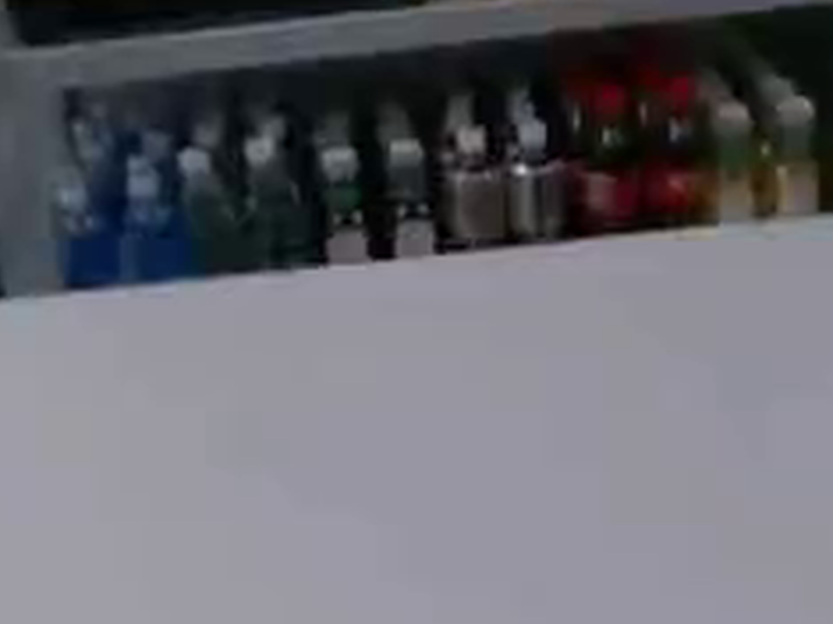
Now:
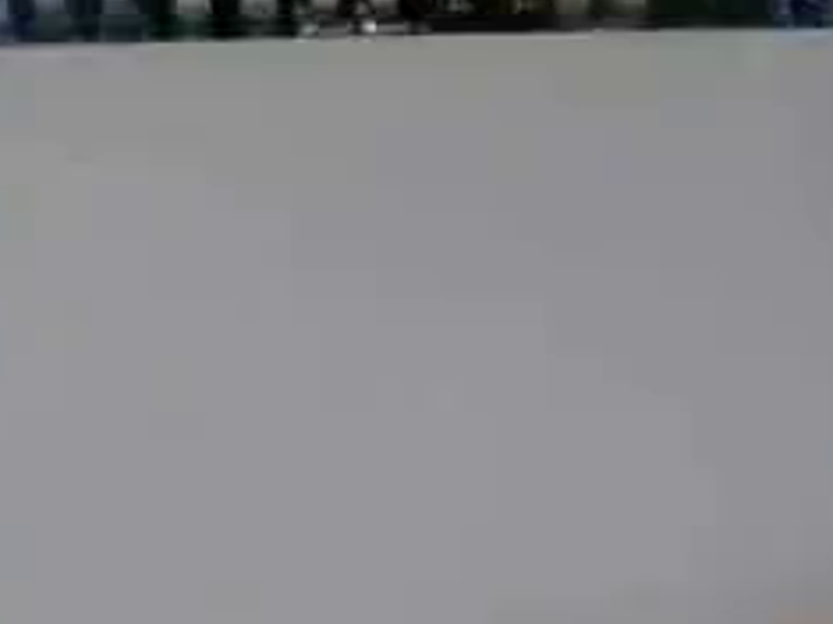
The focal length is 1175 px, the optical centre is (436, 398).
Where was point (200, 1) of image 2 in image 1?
[345, 157]
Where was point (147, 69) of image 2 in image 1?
[292, 303]
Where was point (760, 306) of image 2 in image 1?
out of view
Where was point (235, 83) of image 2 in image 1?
[390, 314]
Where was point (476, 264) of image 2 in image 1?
[694, 565]
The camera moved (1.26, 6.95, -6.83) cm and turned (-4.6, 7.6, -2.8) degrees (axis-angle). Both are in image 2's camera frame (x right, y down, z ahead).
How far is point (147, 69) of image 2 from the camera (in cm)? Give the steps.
Same point in image 1: (292, 303)
Lens distortion: small
With the camera's turn undone = (292, 303) rotated by (4.6, -7.6, 2.8) degrees = (135, 192)
Disparity in y = 192 − 69 = 123 px
Pixels from centre = 192 − 398 = -206 px
Depth = (focal length × move down − pixels from centre × move ahead) ÷ disparity = (1175 × 6.95 − (-206) × (-6.83)) ÷ 123 = (8166.25 − 1406.98) ÷ 123 = 6759.27 ÷ 123 = 55.0 cm
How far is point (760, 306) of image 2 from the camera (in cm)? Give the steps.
Same point in image 1: out of view, so can't triangulate
Estimated depth ≈ 39.5 cm
